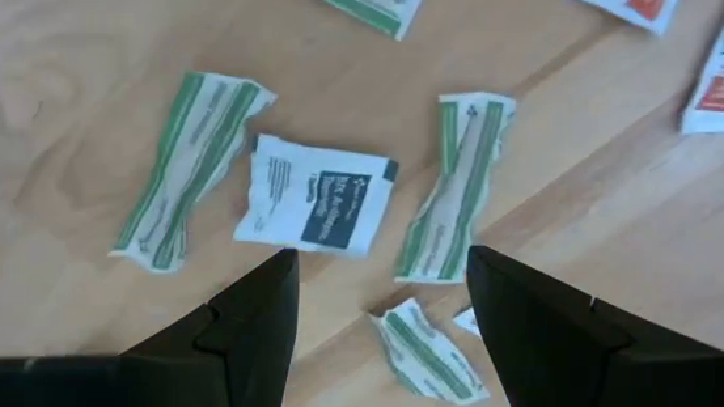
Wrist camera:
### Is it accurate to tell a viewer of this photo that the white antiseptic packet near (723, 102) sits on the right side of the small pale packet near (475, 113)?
Yes.

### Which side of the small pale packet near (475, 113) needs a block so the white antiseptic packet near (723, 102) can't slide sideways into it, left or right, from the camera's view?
Right.

